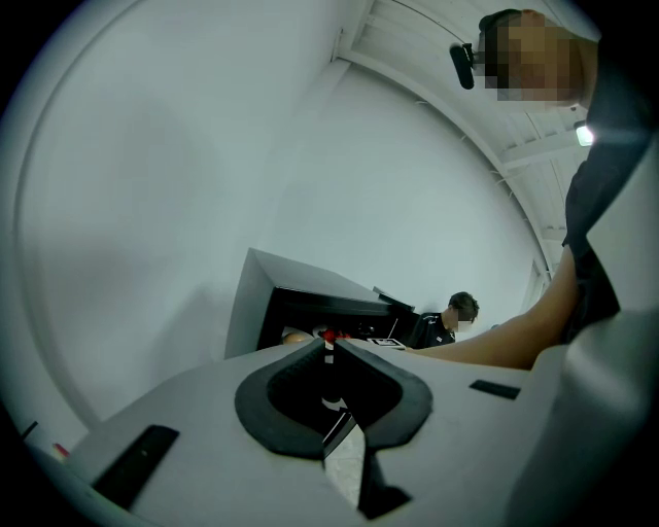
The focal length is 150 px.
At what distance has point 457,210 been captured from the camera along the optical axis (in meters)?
1.091

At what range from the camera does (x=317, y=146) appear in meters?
0.863

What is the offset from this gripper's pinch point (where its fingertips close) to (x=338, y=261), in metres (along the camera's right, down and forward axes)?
(0.041, -0.052, 0.857)

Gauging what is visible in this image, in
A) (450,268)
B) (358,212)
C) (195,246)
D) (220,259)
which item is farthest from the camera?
(450,268)

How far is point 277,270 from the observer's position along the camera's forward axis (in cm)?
29.7

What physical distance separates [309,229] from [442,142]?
4.679 feet

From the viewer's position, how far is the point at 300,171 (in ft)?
2.836

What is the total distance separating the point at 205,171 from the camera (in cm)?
53.6

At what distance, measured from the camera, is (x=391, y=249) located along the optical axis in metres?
1.020

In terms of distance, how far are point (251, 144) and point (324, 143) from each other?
1.490ft

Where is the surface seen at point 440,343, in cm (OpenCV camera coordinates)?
(85.4, 63.7, 98.3)

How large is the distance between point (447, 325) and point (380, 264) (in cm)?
77.2

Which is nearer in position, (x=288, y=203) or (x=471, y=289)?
(x=288, y=203)

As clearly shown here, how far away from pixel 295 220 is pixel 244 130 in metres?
0.602

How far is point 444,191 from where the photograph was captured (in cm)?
105.0

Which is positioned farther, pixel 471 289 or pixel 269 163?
pixel 471 289

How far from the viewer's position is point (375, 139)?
918 mm

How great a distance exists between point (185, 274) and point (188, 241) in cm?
16.3

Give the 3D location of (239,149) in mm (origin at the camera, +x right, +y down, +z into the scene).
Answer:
(-490, -604, 659)

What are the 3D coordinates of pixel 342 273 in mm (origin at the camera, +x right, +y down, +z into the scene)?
(75, 73, 980)

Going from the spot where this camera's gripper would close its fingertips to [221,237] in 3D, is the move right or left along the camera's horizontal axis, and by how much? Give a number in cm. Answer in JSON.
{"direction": "left", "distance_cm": 61.9}

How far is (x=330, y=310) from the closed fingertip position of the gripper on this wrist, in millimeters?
155

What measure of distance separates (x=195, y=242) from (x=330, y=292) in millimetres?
757

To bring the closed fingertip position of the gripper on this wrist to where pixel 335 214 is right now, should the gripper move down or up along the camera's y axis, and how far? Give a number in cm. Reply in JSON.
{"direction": "up", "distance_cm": 34.4}

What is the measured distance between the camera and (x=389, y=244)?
101.4cm

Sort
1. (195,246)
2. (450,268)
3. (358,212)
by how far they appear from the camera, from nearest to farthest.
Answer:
1. (195,246)
2. (358,212)
3. (450,268)

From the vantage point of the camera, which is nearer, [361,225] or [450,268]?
[361,225]
